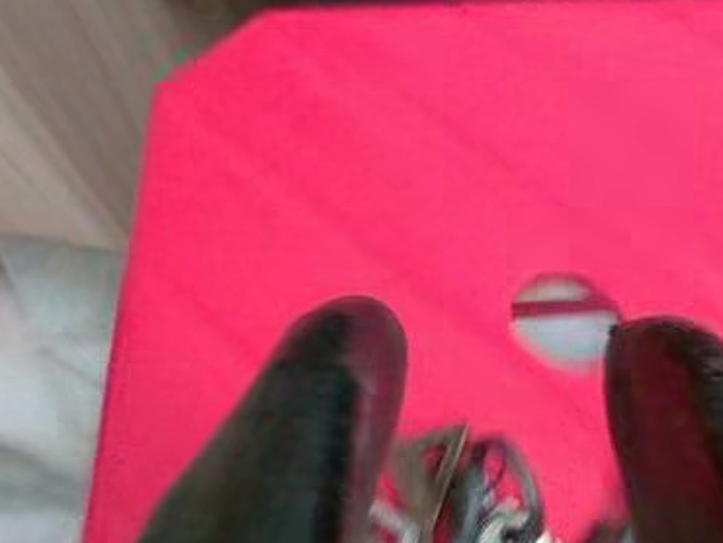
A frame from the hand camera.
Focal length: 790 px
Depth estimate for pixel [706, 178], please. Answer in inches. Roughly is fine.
10 in
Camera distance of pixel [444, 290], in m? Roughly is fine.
0.23 m
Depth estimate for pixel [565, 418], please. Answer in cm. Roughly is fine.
21 cm
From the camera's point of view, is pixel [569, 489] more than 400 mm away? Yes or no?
no
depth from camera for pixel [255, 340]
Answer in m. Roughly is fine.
0.24 m
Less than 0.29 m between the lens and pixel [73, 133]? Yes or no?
no
